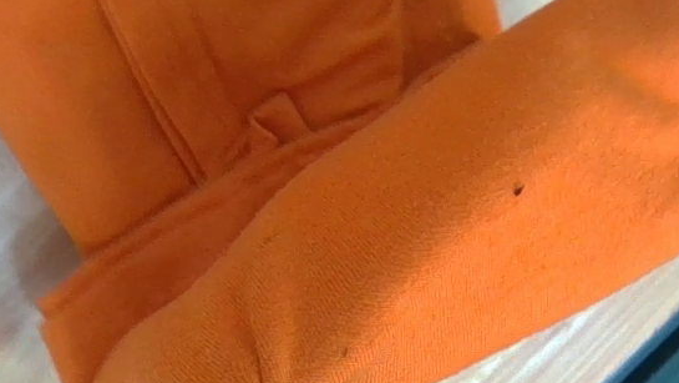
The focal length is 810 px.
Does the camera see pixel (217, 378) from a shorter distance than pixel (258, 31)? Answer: yep
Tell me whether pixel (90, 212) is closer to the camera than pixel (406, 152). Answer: nope
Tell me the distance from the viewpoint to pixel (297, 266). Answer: 12.9 centimetres
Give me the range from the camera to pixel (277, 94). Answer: 25.6 centimetres
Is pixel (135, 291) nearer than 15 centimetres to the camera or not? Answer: nope
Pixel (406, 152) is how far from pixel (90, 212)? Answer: 13.2 centimetres
